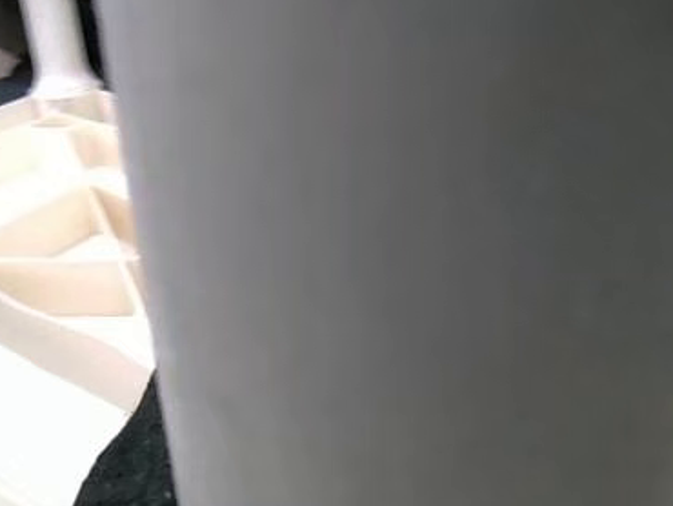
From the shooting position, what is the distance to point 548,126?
0.046m

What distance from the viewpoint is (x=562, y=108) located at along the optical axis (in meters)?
0.046

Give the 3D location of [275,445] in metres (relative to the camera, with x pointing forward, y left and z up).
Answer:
(0.061, 0.005, -0.016)

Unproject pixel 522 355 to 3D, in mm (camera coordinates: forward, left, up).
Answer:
(52, -13, -7)

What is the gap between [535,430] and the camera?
55 millimetres

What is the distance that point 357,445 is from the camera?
5.7 centimetres

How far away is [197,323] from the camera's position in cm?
6.1

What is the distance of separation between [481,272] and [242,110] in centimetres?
2.0

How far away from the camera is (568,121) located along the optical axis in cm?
4.6

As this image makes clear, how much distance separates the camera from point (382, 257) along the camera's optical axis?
50 millimetres

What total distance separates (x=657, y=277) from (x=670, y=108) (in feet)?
0.037

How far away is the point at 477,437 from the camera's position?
2.17 inches

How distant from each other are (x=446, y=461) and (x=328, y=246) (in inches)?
0.76

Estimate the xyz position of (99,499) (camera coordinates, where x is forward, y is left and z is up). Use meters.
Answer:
(0.070, 0.023, -0.024)

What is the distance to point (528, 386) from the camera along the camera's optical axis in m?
0.053

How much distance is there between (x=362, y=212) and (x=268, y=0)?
1.5 cm

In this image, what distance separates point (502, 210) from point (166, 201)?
2.6cm

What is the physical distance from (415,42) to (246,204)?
0.053ft
